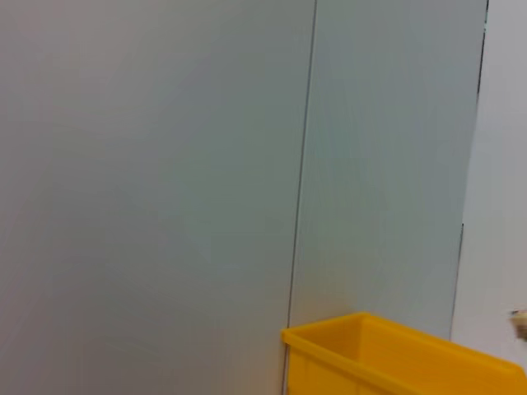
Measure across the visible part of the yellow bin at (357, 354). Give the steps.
Physical size ≈ 19.2 cm
Edges: (289, 354), (483, 354)
Size in the image = 483 − 289 = 194 px
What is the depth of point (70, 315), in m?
0.351
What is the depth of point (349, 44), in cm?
53.1
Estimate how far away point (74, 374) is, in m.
0.358
